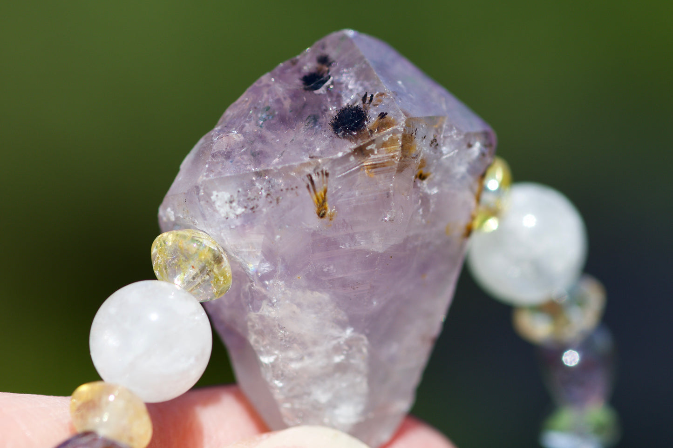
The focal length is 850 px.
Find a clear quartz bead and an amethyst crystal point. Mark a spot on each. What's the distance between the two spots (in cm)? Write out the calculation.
Clear quartz bead: at (529, 247), depth ≈ 5.8 cm
Amethyst crystal point: at (334, 229), depth ≈ 4.6 cm
Gap across the image ≈ 1.3 cm
Depth gap = 5.8 − 4.6 = 1.2 cm
Distance = √(gap across the image² + depth gap²) = √(1.3² + 1.2²) = 1.8 cm
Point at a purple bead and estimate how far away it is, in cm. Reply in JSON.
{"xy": [581, 371], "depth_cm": 6.2}
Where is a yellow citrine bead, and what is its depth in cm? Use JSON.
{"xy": [562, 315], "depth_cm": 6.2}
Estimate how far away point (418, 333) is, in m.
0.052
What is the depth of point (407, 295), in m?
0.051
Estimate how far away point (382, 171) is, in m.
0.046
